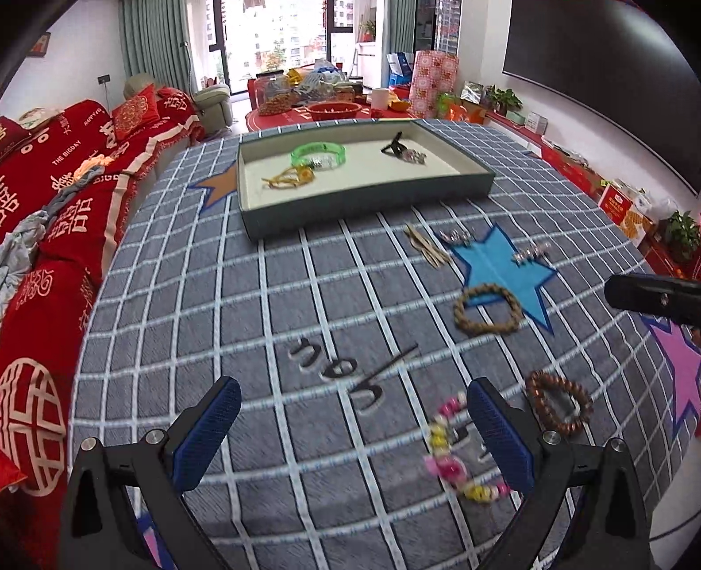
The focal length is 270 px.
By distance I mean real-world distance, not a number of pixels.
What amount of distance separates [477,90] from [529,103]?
24.07 inches

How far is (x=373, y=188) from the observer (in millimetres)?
243

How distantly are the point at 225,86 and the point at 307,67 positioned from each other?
4.826ft

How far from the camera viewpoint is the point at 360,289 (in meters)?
0.205

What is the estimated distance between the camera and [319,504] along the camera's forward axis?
0.109m

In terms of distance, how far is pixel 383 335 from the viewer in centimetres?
17.9

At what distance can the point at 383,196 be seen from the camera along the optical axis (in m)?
0.255

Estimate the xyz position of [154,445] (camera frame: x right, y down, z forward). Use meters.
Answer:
(-0.059, 0.046, 0.055)

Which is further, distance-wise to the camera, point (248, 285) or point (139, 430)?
point (248, 285)

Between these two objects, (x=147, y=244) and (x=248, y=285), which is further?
(x=147, y=244)

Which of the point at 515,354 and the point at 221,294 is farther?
the point at 221,294

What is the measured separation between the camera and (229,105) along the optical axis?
194.2 centimetres

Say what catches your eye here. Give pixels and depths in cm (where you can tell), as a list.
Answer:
- brown bead bracelet (558, 407)
- pink-yellow bead bracelet (456, 454)
- shallow grey tray (367, 206): 25.9 cm
- green bangle (318, 156)
- red-covered sofa (79, 252)
- tan hairpin (427, 250): 23.3 cm

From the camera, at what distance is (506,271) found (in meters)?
0.220

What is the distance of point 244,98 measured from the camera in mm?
3455

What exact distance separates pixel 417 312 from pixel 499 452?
0.127m

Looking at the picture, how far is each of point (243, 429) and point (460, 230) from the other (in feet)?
0.825

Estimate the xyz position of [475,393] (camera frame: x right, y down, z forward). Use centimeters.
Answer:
(5.1, 4.3, 9.7)
